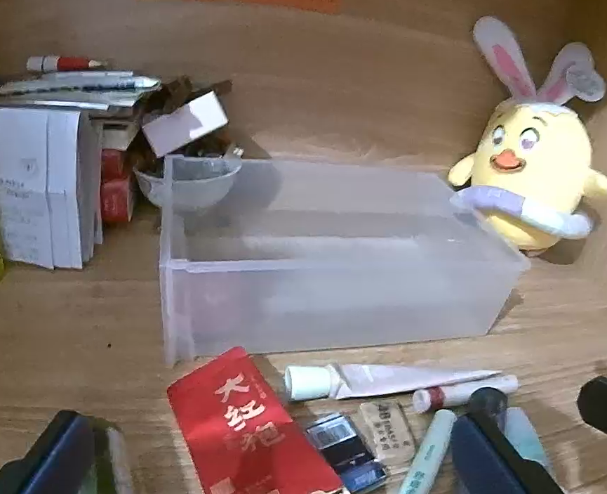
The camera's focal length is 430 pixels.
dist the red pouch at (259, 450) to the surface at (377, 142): 0.41m
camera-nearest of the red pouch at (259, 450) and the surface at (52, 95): the red pouch at (259, 450)
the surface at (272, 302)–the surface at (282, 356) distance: 0.05m
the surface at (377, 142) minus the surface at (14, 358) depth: 0.28m
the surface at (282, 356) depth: 0.28m
